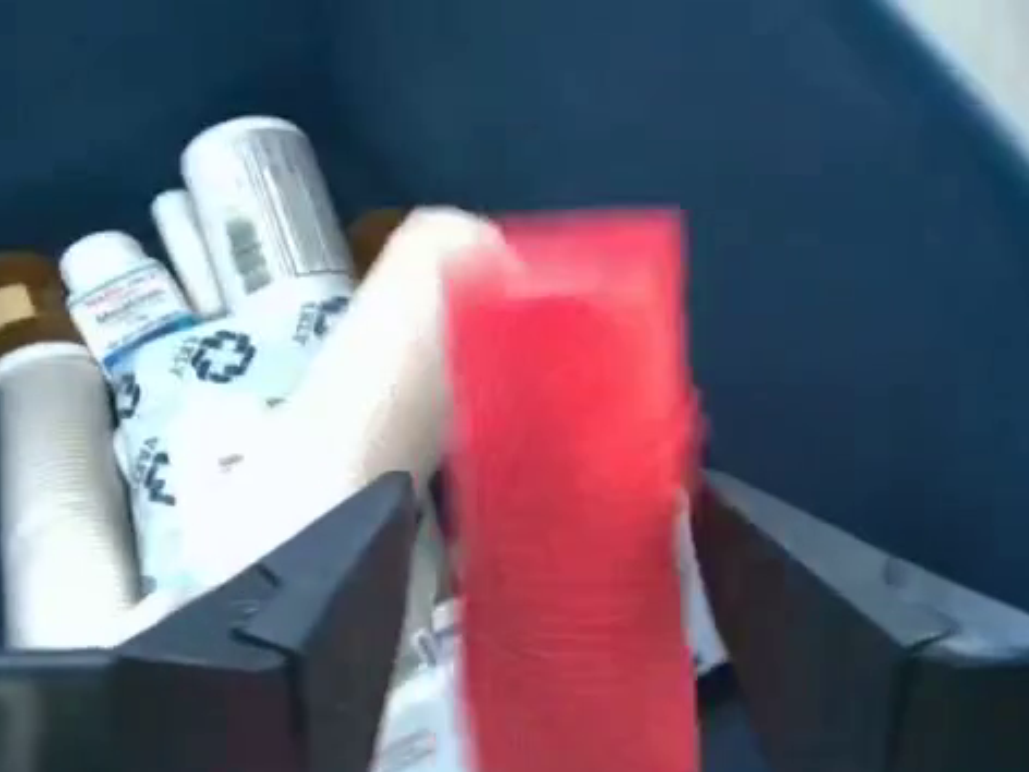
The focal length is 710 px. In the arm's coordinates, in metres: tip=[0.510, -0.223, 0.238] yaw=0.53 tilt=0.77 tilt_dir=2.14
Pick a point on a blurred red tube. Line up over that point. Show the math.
Blurred red tube: at (570, 524)
Spot straight below the gripper: (572, 513)
Gap right in the picture ≈ -0.001 m
Gap up in the picture ≈ -0.004 m
Picture right, in the arm's axes = (cos(yaw), sin(yaw)) = (cos(0.53), sin(0.53)) = (0.863, 0.506)
Picture up, in the arm's axes = (-sin(yaw), cos(yaw)) = (-0.506, 0.863)
Move = gap right × picture right + gap up × picture up = -0.001 × (0.863, 0.506) + (-0.004) × (-0.506, 0.863) = (0.001, -0.004) m
Target = tip + move = (0.510, -0.223) + (0.001, -0.004) = (0.511, -0.227) m
Distance to move = √(0.001² + (-0.004)²) = 0.004 m
Lined up before the move (within 0.02 m)? 0.004 < 0.02, so yes
